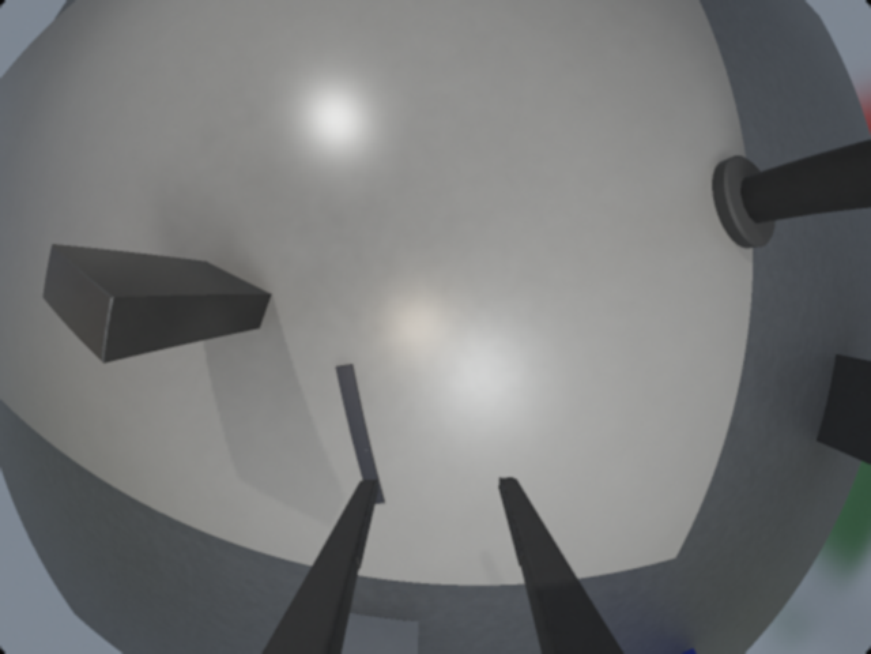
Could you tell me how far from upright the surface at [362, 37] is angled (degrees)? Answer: about 90 deg
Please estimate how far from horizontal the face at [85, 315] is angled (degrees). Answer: about 0 deg
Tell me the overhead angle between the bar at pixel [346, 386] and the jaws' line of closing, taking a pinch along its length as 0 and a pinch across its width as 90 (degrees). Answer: about 82 deg
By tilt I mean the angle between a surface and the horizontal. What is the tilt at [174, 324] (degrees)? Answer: about 90 deg
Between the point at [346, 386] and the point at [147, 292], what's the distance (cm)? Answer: about 14.6 cm
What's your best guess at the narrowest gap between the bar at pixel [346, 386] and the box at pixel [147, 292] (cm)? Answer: about 6.5 cm
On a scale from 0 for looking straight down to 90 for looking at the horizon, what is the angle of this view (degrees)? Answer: about 5 deg
